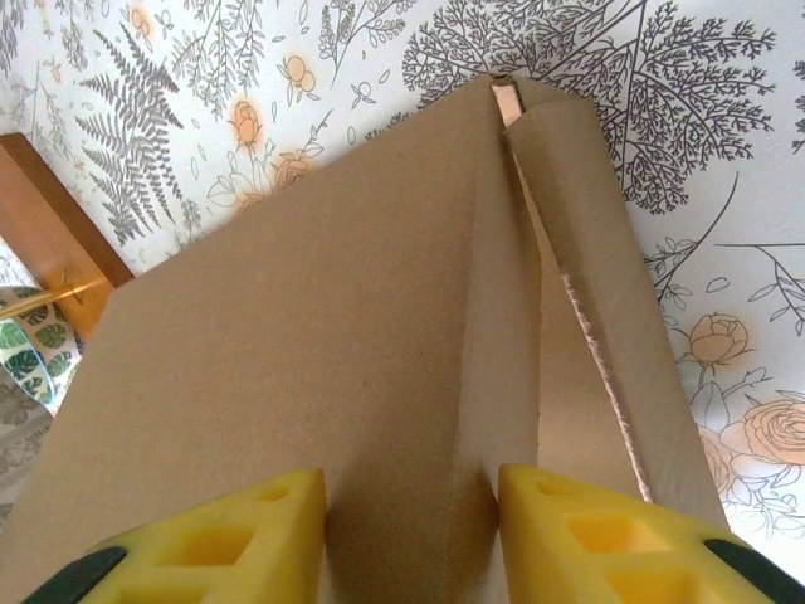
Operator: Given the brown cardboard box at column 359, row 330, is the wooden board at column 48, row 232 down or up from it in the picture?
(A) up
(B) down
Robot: (A) up
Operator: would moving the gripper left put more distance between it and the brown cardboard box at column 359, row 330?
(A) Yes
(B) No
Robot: (B) No
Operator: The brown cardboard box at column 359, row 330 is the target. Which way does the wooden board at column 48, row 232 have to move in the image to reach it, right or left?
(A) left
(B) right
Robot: (B) right
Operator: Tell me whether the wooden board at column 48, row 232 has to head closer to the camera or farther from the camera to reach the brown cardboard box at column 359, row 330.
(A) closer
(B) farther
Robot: (A) closer
